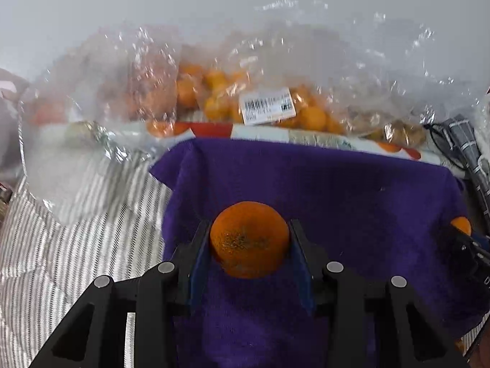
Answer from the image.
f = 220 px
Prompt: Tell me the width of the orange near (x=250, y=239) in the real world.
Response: 3.7 cm

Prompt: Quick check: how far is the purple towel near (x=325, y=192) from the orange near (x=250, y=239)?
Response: 13.0 cm

